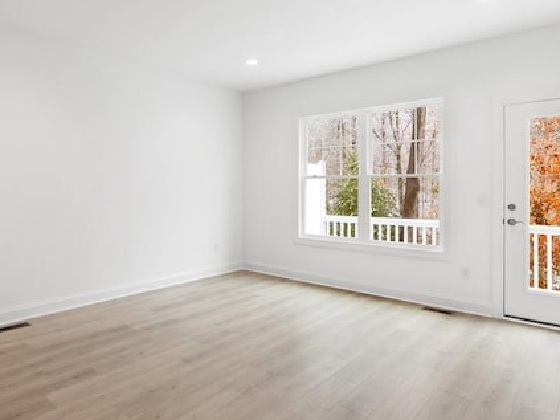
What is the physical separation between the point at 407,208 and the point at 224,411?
14.2 feet

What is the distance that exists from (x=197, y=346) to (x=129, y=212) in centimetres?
206

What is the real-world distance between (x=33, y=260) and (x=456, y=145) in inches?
178

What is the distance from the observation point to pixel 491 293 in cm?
419

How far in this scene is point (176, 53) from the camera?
415 cm

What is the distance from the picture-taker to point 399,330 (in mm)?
3705

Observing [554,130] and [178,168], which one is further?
[178,168]

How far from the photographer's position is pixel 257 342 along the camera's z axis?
3.29 metres

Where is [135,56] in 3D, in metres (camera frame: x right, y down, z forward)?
(-1.67, -1.77, 4.19)

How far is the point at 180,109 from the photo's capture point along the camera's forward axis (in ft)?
16.6

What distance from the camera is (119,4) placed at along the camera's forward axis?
9.74ft

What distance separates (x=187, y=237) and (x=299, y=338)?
2.43 meters

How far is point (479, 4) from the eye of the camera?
3296 mm

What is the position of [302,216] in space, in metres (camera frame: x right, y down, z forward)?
(0.29, 0.08, 5.58)

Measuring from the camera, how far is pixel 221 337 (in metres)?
3.37

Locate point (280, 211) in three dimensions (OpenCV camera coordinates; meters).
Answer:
(-0.02, 0.01, 5.75)

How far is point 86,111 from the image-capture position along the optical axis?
3.98 meters

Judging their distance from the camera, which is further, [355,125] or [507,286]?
[355,125]

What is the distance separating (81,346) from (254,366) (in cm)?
144

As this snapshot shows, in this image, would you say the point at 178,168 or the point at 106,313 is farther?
the point at 178,168

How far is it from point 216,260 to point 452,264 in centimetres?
307
